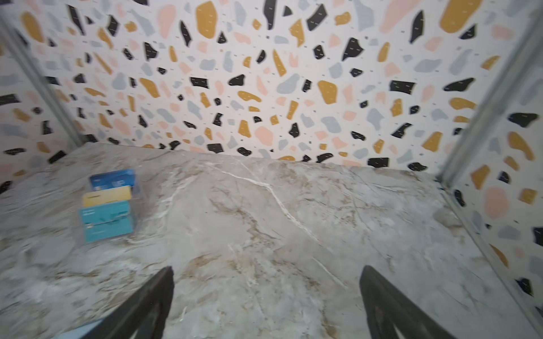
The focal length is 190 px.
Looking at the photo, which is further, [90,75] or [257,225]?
[90,75]

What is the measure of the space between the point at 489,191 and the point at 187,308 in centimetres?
63.1

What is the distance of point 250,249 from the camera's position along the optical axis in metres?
0.356

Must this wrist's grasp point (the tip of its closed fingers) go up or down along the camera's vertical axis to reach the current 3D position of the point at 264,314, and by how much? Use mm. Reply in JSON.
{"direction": "down", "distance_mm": 152}

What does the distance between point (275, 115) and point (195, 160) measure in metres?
0.271

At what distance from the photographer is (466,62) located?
0.377 m

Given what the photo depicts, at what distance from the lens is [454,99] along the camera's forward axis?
0.416m

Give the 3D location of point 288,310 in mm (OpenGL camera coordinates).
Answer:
(31, -199, -281)

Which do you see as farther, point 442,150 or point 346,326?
point 442,150

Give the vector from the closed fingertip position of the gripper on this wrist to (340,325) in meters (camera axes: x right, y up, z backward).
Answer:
(0.104, -0.158, -0.172)

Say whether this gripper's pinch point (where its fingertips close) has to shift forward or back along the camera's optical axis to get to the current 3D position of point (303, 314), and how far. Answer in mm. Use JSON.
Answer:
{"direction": "forward", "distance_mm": 182}

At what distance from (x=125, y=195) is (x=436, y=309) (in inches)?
22.55

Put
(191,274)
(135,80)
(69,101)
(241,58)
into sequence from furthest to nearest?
(69,101), (135,80), (241,58), (191,274)

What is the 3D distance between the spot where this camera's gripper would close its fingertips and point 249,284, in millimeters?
254

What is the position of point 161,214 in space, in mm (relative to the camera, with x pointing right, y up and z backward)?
(-239, -99, -428)

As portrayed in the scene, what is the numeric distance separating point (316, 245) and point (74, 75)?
80.8cm

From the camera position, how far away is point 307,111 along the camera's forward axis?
0.502 m

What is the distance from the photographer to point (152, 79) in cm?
53.5

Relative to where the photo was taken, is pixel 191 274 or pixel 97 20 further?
pixel 97 20

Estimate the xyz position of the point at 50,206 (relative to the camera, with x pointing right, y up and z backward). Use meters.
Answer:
(-0.524, -0.088, -0.459)

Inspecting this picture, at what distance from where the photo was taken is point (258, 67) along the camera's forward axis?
0.468m

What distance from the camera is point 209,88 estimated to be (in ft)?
1.704

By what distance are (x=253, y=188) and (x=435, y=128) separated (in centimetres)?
46.0

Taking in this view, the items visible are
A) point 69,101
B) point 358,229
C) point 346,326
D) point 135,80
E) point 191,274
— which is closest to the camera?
point 346,326

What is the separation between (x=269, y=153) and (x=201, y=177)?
0.700 ft

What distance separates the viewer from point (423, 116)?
1.471 ft

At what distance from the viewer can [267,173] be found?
525 mm
